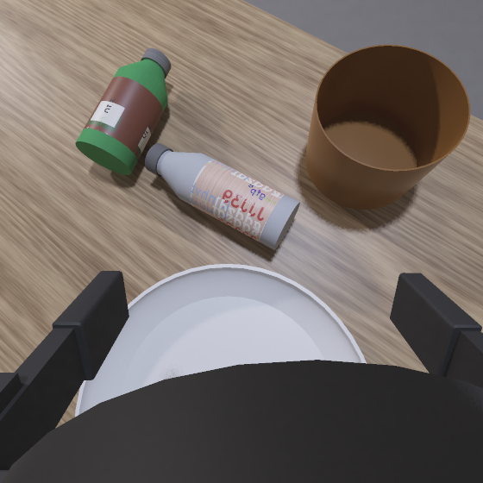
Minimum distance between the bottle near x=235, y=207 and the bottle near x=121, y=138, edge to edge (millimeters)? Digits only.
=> 16
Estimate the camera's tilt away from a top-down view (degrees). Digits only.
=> 16
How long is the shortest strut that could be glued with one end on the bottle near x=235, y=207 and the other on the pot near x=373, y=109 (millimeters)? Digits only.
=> 32
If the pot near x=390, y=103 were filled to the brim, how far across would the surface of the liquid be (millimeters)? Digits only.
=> 115
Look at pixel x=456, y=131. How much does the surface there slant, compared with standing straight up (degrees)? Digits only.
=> 0
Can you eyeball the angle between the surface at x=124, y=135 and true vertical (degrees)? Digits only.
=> 40
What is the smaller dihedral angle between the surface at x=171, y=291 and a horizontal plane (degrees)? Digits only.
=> 40
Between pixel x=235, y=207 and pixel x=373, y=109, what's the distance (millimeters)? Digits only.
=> 191
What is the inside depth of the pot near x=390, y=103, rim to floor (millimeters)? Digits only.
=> 80
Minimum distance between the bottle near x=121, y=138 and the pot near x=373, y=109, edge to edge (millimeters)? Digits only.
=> 156
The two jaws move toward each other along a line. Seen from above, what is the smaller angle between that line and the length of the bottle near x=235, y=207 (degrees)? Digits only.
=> 30
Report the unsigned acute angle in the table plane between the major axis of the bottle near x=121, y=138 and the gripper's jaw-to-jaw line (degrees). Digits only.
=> 69
